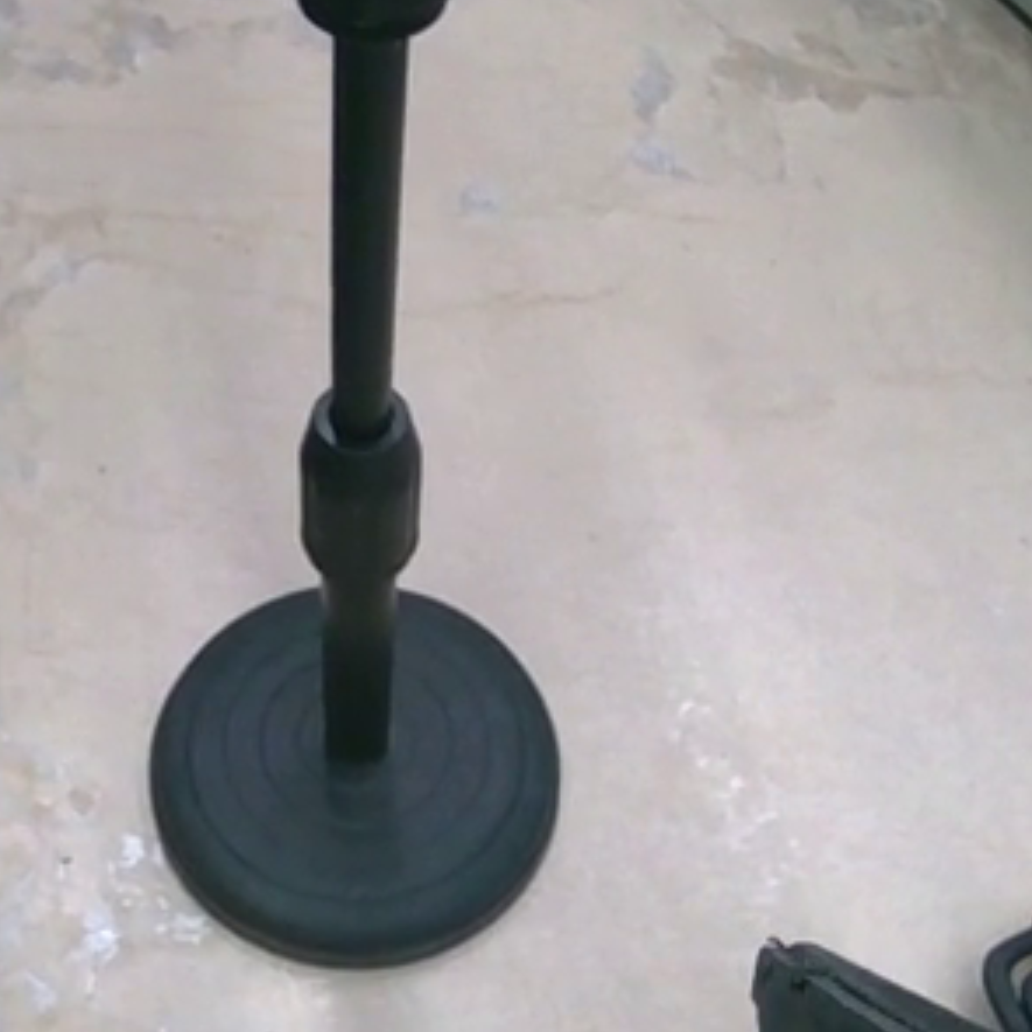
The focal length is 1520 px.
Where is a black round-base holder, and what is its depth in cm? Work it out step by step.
Location: (358, 865)
Edge pixels: (152, 780), (557, 780)
Apparent span = 557 - 152 = 405 px
Actual span: about 10.7 cm
Depth = focal length * actual span / apparent span = 1520 * 10.7 / 405 = 40.2 cm
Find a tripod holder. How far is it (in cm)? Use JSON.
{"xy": [358, 736], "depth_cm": 38.5}
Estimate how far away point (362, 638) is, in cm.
34.3
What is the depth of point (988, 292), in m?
0.517
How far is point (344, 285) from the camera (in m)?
0.253
